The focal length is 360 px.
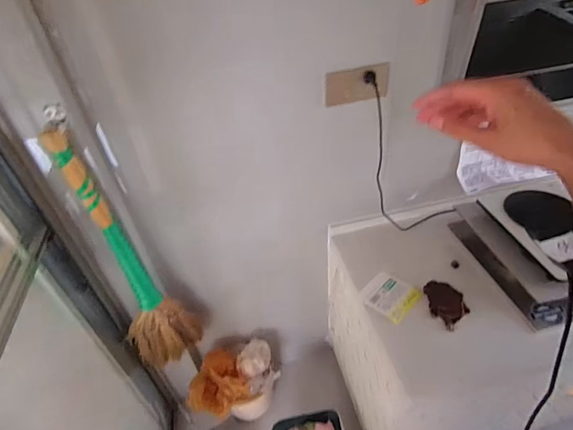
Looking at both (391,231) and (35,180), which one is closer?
(35,180)

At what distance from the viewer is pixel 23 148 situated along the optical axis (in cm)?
84.2

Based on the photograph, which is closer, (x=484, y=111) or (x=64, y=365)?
(x=484, y=111)

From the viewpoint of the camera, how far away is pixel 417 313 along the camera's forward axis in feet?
3.30

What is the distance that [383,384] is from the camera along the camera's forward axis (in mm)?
993

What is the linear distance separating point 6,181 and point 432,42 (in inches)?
43.55

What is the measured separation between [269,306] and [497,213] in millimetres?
1037

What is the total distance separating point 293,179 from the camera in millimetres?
1560

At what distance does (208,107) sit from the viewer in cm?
153.9

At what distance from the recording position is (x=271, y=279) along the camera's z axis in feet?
5.55

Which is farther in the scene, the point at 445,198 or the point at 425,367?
the point at 445,198

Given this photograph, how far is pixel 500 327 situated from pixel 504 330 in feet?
0.05

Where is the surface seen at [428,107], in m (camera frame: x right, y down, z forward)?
(0.160, -0.121, 0.409)

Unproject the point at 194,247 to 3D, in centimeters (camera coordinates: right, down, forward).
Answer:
(-43.7, 15.2, 171.5)

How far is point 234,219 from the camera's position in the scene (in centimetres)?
167.4

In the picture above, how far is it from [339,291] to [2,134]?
1075mm

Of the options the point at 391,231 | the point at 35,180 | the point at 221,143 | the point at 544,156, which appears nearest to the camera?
the point at 544,156

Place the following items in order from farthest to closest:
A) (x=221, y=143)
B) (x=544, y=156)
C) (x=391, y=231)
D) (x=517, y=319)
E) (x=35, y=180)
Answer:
(x=221, y=143) → (x=391, y=231) → (x=517, y=319) → (x=35, y=180) → (x=544, y=156)

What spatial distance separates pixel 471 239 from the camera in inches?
45.03

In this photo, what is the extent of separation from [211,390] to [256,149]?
97.2cm

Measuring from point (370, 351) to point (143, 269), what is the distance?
0.73m

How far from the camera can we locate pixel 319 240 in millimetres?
1617

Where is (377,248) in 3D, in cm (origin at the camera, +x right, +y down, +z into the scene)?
(30.5, 11.2, 121.3)
